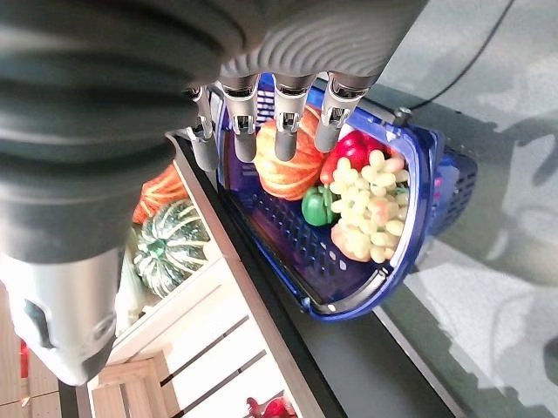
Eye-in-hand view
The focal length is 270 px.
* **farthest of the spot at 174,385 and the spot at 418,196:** The spot at 174,385
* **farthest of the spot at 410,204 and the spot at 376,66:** The spot at 410,204
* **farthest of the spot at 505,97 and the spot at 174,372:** The spot at 174,372
